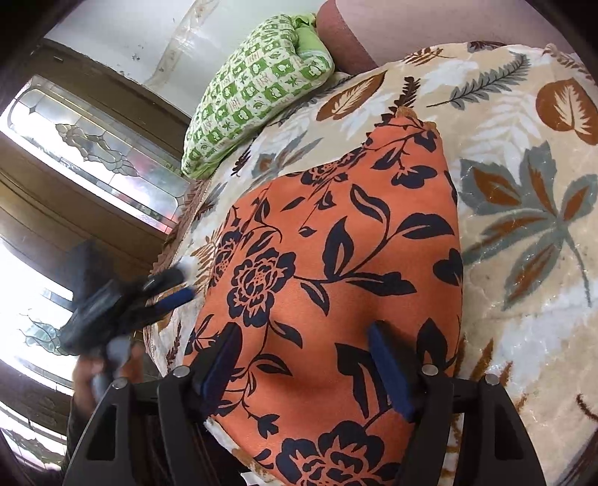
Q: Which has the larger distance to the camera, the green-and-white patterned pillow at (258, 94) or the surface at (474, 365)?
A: the green-and-white patterned pillow at (258, 94)
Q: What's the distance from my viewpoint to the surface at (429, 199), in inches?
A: Estimated at 5 inches.
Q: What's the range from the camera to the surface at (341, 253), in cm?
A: Approximately 14 centimeters.
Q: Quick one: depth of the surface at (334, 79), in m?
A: Approximately 0.40 meters.
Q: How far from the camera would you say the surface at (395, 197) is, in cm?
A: Its depth is about 13 centimeters.
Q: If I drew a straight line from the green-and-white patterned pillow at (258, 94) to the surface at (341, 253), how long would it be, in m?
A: About 0.46 meters.
